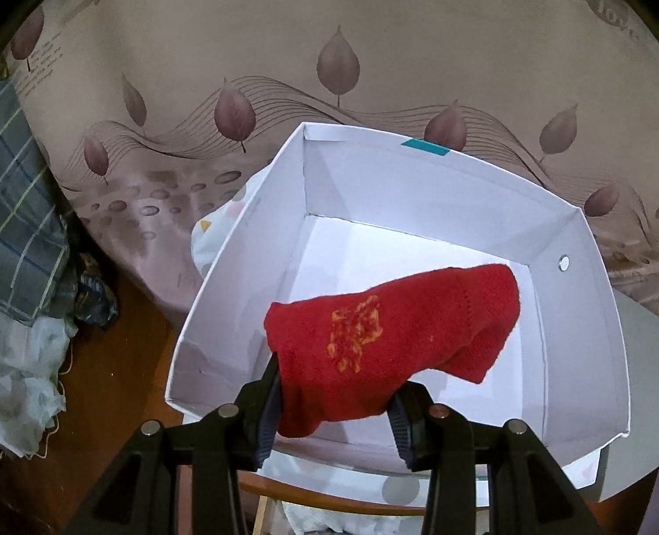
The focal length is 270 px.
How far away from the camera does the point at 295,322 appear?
0.359 feet

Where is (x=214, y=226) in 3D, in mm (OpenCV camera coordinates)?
(-179, -66, 394)

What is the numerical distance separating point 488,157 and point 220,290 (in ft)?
1.214

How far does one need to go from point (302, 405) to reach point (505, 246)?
0.287m

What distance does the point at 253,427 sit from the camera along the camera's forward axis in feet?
0.222

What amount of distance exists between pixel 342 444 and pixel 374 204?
0.726 ft

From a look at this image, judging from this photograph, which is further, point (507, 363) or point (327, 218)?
point (327, 218)

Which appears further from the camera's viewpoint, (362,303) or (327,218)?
(327,218)

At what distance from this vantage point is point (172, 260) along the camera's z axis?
47.9cm

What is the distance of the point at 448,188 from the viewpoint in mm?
232

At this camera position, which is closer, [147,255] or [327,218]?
[327,218]

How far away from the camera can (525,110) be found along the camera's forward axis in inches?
8.85

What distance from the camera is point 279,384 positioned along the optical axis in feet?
0.306

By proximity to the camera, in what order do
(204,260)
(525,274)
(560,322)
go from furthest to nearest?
1. (204,260)
2. (525,274)
3. (560,322)

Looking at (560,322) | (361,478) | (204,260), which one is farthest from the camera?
(204,260)

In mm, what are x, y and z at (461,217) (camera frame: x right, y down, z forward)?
(136, -53, 255)

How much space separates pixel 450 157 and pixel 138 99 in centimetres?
40.8

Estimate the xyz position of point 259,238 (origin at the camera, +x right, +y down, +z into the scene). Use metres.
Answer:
(-0.047, -0.020, 0.178)

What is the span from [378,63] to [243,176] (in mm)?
273

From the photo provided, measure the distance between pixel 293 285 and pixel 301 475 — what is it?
0.552 ft

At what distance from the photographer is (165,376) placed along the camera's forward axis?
2.051 feet

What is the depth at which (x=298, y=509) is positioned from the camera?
0.233 metres

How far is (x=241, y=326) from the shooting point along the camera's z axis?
16.7cm
